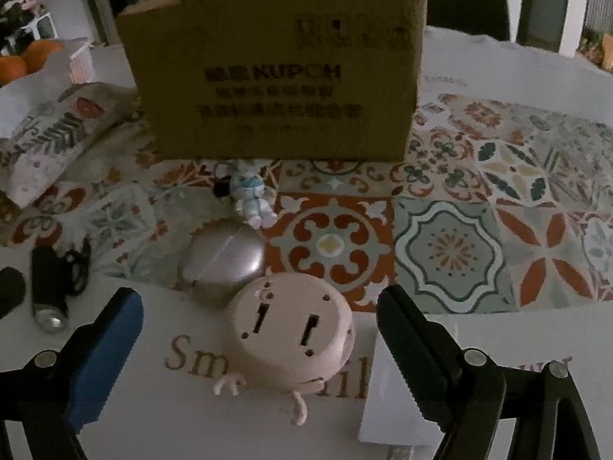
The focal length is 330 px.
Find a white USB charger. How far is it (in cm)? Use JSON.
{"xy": [395, 407], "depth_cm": 13.2}
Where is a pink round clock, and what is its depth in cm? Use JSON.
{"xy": [290, 334], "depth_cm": 15.2}
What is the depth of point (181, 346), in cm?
18.8
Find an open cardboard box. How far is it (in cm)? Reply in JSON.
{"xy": [280, 67], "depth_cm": 22.5}
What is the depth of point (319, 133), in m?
0.265
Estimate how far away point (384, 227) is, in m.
0.230
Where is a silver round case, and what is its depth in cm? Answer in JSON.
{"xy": [224, 259], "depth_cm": 19.7}
